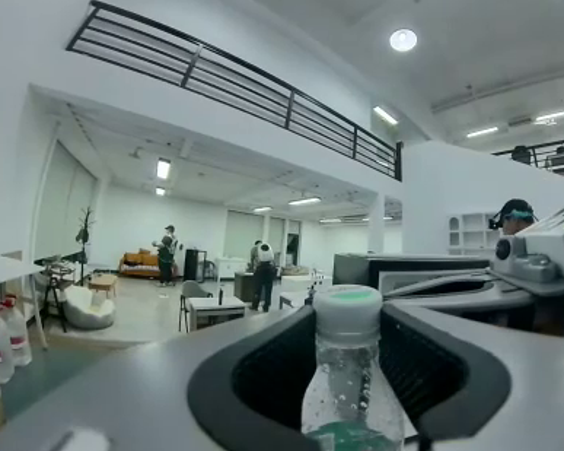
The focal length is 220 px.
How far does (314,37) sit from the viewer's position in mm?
3271

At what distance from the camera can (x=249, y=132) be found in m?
2.725

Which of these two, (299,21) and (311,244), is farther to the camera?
(311,244)

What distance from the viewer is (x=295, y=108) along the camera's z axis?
331.4 cm

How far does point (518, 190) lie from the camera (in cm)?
231.1

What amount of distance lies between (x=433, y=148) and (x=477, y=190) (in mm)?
1461

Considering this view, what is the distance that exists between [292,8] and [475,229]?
5159 mm

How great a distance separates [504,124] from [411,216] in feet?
17.994

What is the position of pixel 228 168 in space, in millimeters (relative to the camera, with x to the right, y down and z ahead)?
(-992, -1001, 3983)

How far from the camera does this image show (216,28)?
259.5cm

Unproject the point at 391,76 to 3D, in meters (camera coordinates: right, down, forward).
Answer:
(2.666, -3.914, 4.444)

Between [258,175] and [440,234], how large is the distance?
3.764 m

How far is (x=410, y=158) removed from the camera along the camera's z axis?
439.3 cm

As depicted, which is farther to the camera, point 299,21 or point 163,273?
point 163,273

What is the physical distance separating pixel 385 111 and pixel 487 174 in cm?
344.9

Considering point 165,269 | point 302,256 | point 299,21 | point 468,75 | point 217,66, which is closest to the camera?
point 217,66

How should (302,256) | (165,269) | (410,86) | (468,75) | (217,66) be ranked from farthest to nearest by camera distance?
(302,256) > (165,269) > (410,86) > (468,75) > (217,66)

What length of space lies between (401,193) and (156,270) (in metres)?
7.275

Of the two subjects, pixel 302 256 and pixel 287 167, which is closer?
pixel 287 167

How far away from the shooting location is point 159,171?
12.381ft

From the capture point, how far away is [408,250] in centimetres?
414.9

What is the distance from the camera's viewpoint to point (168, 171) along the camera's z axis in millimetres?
3740

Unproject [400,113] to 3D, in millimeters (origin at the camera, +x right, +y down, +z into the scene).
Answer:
(3105, -3091, 4900)
